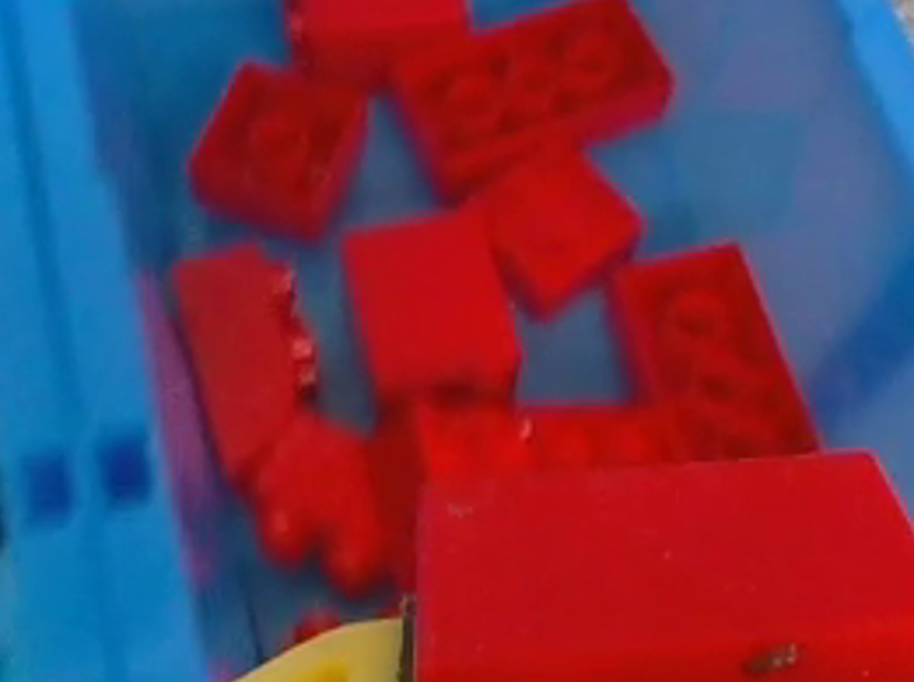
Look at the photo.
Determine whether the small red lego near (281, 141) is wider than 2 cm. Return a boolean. true
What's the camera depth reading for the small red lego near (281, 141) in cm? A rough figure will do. roughly 32 cm
